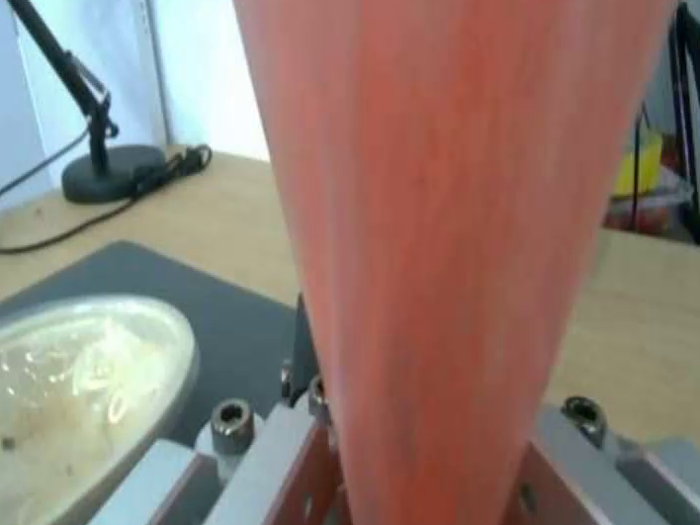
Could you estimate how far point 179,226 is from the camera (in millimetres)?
512

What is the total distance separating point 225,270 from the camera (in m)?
0.437

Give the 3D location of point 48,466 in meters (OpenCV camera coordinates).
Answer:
(-0.155, 0.079, 0.236)

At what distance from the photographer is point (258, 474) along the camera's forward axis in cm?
7.6

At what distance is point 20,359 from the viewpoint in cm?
26.7

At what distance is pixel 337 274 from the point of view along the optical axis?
0.062 metres

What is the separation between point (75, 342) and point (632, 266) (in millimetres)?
429

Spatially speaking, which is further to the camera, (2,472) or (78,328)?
(78,328)

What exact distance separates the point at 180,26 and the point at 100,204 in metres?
0.294

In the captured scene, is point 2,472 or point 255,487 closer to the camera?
point 255,487

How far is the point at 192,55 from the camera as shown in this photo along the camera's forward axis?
0.766m

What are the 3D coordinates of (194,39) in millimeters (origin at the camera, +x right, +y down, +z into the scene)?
(-249, -266, 753)

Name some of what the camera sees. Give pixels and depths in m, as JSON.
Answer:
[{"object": "orange-red cup", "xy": [448, 218], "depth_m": 0.056}]

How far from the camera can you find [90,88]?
0.644 meters

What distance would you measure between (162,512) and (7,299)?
0.422 metres

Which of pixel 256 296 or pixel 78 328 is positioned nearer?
pixel 78 328

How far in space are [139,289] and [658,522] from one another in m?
0.404

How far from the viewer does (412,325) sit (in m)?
0.061
